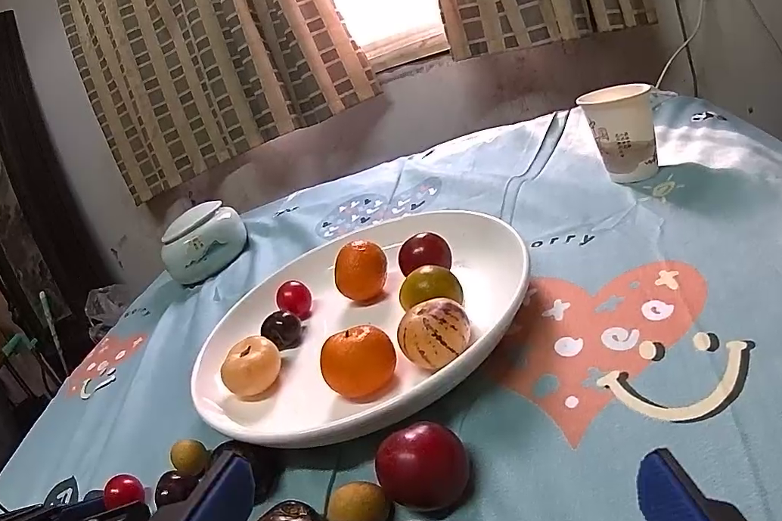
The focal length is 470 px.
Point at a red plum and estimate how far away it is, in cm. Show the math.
Pixel: (423, 466)
Edge pixels: (376, 474), (470, 462)
Size in the image = sqrt((470 - 376)^2 + (474 - 462)^2) = 95 px
Physical size ≈ 4.1 cm
Distance from the camera = focal length * physical size / size in the image = 470 * 4.1 / 95 = 20.3 cm
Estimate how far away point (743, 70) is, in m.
0.882
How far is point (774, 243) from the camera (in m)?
0.245
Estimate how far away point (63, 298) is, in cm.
128.6
